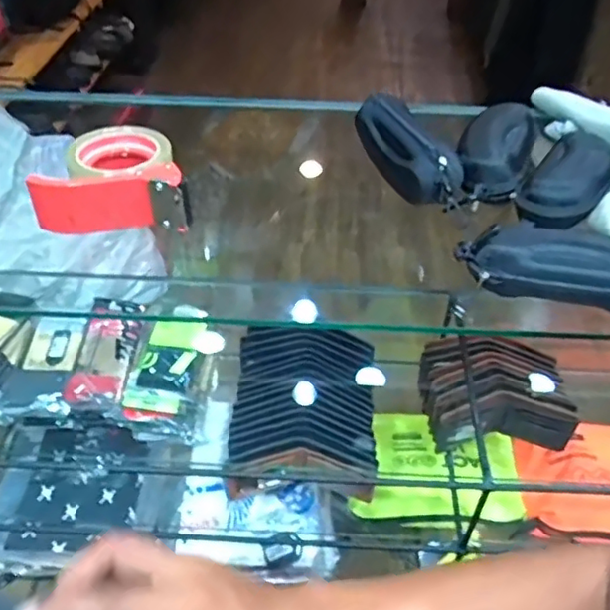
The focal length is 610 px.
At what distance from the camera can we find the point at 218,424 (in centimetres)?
112.3

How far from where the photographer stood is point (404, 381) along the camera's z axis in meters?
1.176

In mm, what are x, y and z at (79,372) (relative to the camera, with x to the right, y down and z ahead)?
(-344, 102, 931)

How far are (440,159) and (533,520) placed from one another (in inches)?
27.61

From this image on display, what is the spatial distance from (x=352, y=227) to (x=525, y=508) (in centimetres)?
150.6

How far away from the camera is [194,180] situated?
267.8cm

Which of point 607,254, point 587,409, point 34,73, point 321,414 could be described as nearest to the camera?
point 607,254

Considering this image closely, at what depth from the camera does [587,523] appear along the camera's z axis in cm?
100.8

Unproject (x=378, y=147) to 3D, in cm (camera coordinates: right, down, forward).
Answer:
(7.7, -16.7, 64.5)

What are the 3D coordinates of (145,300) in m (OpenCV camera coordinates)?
(-0.282, -0.008, 1.078)

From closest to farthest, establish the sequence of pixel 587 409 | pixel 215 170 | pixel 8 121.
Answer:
pixel 587 409 < pixel 8 121 < pixel 215 170

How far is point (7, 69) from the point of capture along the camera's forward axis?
7.116ft

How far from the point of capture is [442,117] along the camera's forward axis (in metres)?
0.780

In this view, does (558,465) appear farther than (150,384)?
Yes

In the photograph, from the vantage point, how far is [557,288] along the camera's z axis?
1.659 ft

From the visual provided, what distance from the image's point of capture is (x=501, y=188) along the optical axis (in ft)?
1.953

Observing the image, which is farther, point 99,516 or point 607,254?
point 99,516

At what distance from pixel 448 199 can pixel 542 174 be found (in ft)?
0.341

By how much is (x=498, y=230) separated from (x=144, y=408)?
1.968ft

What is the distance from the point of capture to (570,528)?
100.3cm

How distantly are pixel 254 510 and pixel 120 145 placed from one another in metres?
0.631

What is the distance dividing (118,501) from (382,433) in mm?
474

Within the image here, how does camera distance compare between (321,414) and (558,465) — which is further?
(558,465)
